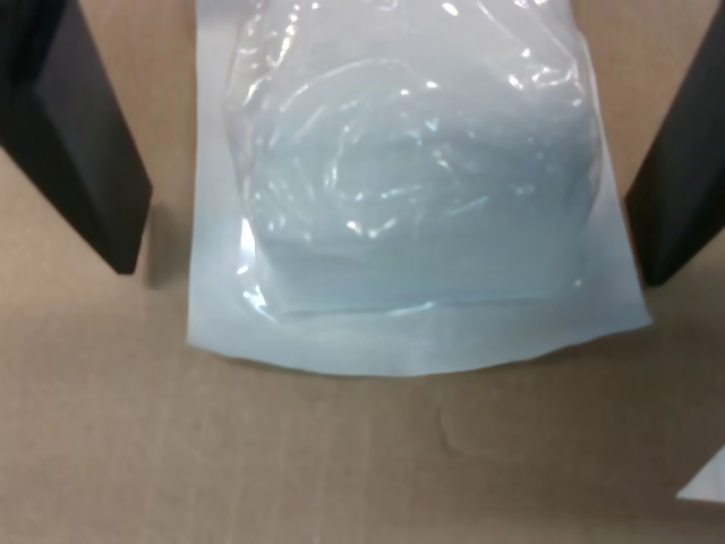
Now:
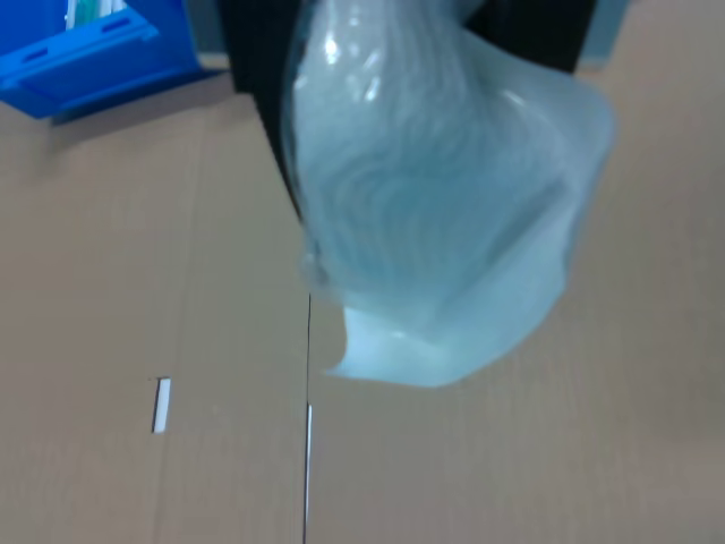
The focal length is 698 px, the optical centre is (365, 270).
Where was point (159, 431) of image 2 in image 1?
out of view
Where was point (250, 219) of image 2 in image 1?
out of view
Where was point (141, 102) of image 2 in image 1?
out of view
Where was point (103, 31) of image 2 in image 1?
out of view
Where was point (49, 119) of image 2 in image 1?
out of view
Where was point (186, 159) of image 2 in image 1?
out of view
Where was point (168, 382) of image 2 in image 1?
out of view
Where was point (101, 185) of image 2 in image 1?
out of view
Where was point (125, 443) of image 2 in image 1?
out of view
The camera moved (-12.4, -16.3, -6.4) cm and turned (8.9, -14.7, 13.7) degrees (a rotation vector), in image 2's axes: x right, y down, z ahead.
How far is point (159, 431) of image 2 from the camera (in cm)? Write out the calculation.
Same point in image 1: out of view, so can't triangulate
Depth by eye ≈ 34.7 cm
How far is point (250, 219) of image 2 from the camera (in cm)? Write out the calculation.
Same point in image 1: out of view, so can't triangulate
Depth by eye ≈ 38.3 cm
